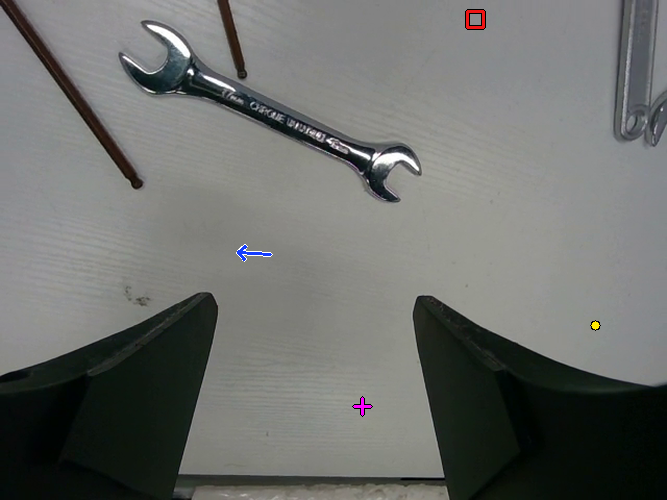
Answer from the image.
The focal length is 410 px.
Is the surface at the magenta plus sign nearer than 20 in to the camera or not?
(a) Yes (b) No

(a) Yes

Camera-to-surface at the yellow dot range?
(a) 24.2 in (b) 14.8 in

(b) 14.8 in

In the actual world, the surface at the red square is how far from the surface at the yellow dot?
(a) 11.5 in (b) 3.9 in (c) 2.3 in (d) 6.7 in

(a) 11.5 in

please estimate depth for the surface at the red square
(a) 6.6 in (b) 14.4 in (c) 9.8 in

(c) 9.8 in

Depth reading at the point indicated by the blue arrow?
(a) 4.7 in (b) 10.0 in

(b) 10.0 in

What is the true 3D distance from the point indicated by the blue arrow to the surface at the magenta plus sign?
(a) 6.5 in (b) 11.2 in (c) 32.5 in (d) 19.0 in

(a) 6.5 in

